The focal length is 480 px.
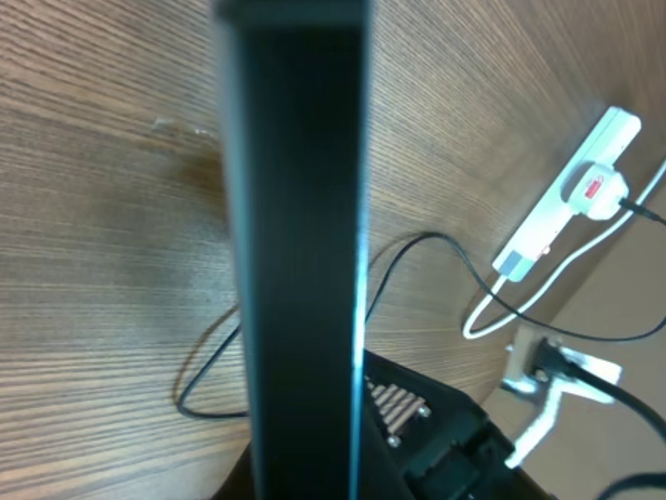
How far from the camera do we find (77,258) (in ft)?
0.737

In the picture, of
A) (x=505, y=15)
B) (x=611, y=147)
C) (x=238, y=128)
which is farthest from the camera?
(x=611, y=147)

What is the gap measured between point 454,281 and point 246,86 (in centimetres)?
49.4

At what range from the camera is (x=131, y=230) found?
0.234 meters

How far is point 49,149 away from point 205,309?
0.456 feet

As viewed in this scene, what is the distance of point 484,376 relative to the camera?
0.821m

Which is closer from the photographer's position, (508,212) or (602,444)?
(508,212)

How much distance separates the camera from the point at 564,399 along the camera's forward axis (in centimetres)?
87.0

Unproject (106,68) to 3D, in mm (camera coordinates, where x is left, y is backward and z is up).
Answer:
(88, -185, 70)

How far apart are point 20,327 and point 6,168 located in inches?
3.35

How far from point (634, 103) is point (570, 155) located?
0.339 feet

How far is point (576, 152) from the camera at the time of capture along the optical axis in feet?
1.650

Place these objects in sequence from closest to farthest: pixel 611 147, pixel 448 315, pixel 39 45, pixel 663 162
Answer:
pixel 39 45 < pixel 611 147 < pixel 448 315 < pixel 663 162

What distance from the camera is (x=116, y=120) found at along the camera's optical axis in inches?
7.83

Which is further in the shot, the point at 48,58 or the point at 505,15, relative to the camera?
the point at 505,15

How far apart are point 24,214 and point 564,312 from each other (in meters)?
0.885

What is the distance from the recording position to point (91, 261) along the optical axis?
0.230 m

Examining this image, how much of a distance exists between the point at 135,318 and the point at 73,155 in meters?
0.106

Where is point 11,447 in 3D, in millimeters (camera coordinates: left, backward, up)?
(184, -268, -113)

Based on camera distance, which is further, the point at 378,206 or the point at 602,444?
the point at 602,444

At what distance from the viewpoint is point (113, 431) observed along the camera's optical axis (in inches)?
12.34

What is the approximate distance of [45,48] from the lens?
16.9cm

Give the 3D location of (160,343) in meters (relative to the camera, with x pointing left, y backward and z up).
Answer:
(0.106, -0.292, -0.057)
